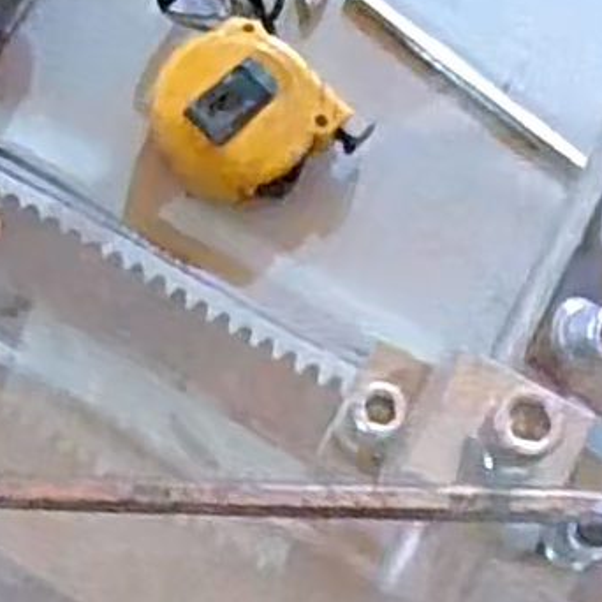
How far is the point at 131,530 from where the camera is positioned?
42.1cm

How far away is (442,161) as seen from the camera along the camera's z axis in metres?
0.479

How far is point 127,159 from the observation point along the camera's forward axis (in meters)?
0.469

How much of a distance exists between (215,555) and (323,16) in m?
0.209

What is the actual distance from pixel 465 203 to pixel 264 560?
0.501 feet

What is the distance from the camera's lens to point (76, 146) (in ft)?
1.532

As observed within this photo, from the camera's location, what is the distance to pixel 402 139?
18.90 inches

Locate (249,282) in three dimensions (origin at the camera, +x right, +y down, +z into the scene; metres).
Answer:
(-0.019, -0.007, 0.446)

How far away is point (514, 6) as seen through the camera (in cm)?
50.0

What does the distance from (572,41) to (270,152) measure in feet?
0.456

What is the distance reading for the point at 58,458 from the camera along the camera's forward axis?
1.410ft

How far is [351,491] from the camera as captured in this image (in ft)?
0.987

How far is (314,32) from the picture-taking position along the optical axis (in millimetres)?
484

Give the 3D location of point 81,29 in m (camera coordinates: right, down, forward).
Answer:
(-0.086, -0.107, 0.482)

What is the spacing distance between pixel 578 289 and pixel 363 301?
0.343ft

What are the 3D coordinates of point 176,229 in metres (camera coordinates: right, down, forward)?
(-0.045, -0.026, 0.449)
